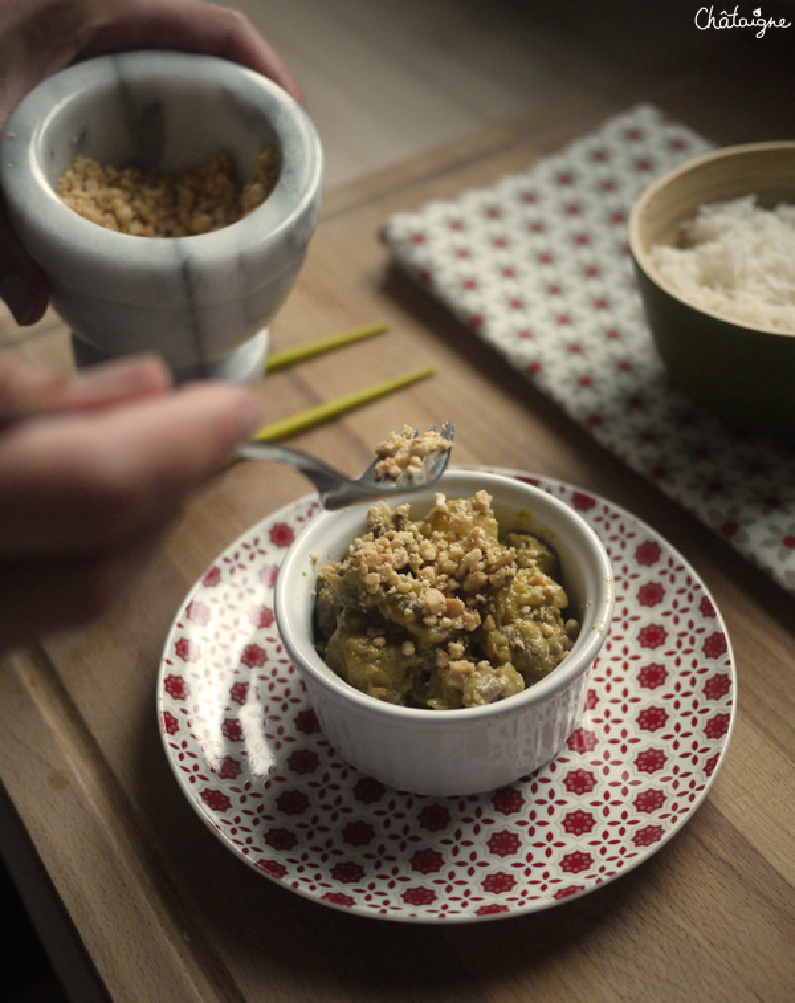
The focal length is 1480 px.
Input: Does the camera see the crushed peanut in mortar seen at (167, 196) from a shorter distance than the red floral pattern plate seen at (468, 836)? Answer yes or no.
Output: No
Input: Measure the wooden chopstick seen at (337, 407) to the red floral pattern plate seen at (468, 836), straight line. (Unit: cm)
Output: 21.4 cm
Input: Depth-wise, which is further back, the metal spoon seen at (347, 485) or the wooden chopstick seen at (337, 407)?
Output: The wooden chopstick
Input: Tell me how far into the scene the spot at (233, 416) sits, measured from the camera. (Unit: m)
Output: 0.369 m
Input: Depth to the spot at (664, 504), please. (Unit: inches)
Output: 22.4 in
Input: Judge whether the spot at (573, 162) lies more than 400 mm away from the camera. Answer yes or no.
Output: Yes
